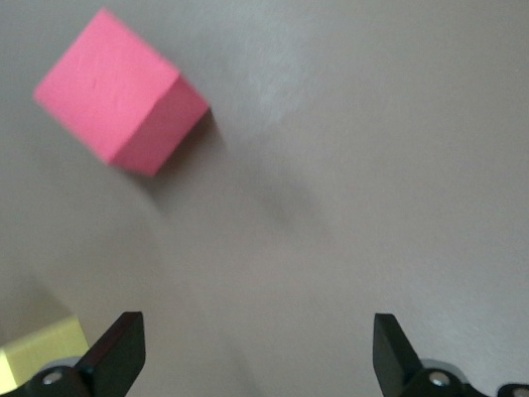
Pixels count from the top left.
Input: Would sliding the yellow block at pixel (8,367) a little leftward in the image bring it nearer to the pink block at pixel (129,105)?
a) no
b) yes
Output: a) no
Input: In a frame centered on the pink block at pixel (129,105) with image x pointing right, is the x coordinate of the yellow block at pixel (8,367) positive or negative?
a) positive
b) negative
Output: b) negative
